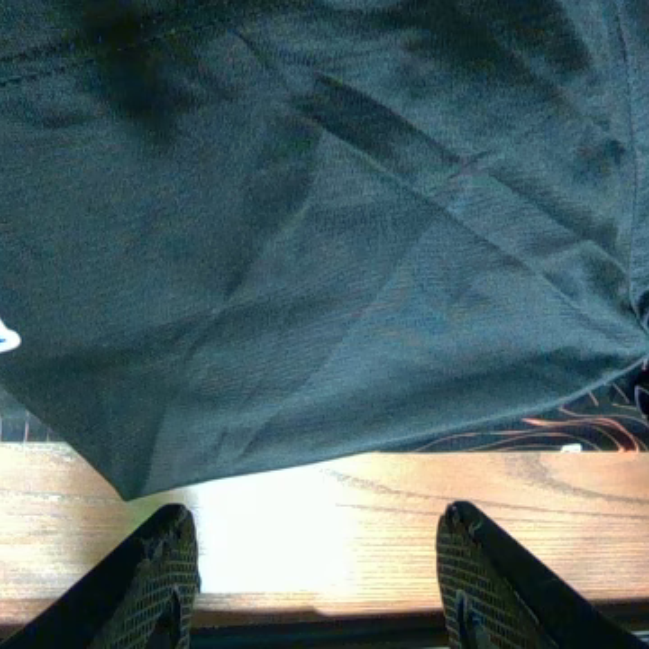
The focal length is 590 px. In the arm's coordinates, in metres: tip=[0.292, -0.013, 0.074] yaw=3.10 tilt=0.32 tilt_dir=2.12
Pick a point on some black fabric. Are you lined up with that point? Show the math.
Black fabric: pixel (356, 226)
Where the gripper would land: (265, 280)
Offset right in the image: about 0.024 m
Offset up in the image: about 0.012 m
Image right, in the arm's axes = (cos(yaw), sin(yaw)) = (cos(3.10), sin(3.10)) = (-0.999, 0.042)
Image up, in the arm's axes = (-sin(yaw), cos(yaw)) = (-0.042, -0.999)
Move = offset right * image right + offset up * image up = 0.024 * (-0.999, 0.042) + 0.012 * (-0.042, -0.999) = (-0.024, -0.011) m
Goal = tip + move = (0.292, -0.013) + (-0.024, -0.011) = (0.268, -0.024) m
Length of the move = sqrt((-0.024)^2 + (-0.011)^2) = 0.026 m
Lined up (within 0.02 m)? 0.026 >= 0.02, so no
